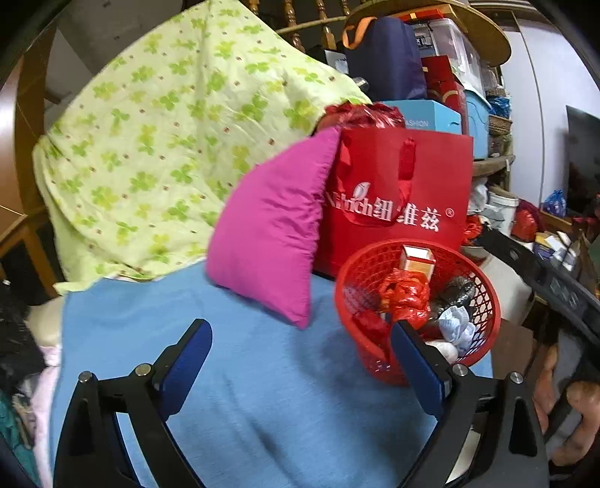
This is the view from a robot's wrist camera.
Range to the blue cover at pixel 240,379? 12.8 in.
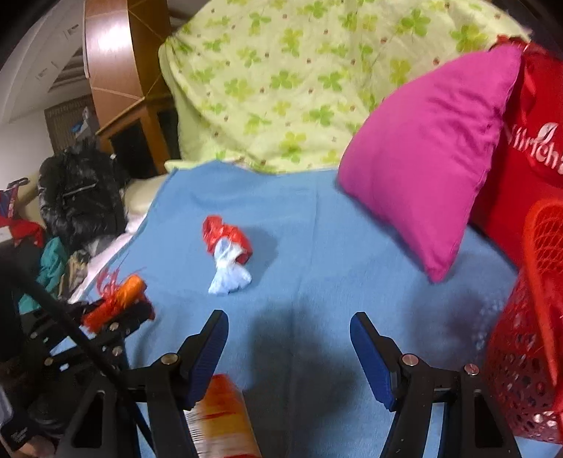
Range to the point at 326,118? 30.5 in.
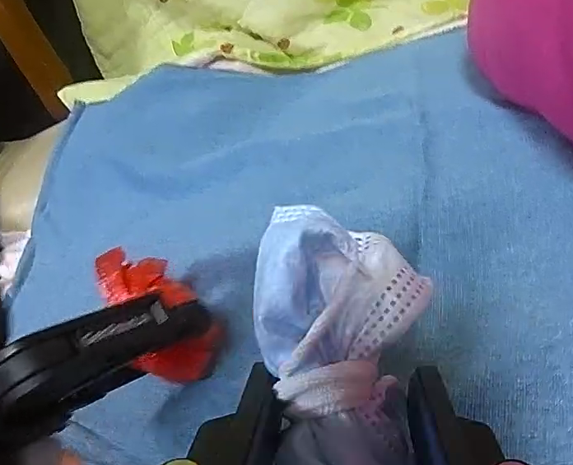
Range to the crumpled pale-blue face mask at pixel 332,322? 4.1 in.
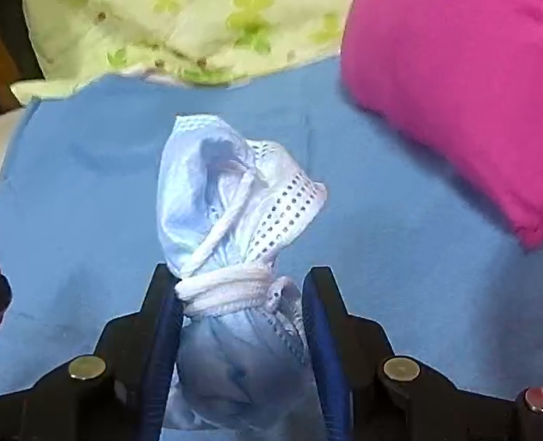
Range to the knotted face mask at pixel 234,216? 4.3 in.
